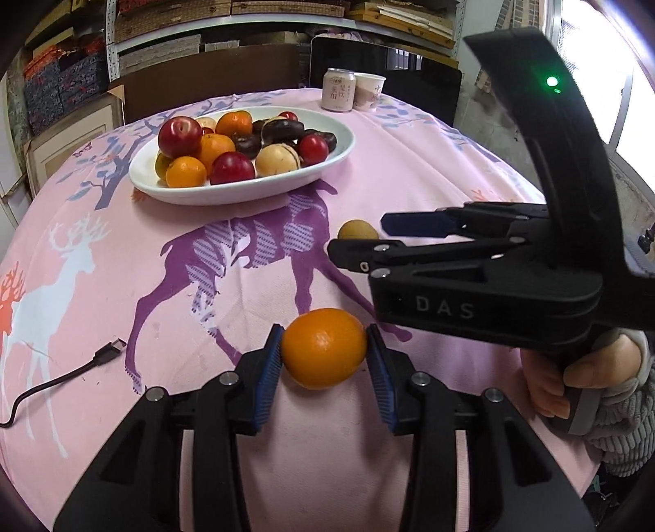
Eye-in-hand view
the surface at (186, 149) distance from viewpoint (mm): 175
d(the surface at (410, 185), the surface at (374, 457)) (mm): 257
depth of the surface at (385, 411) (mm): 73
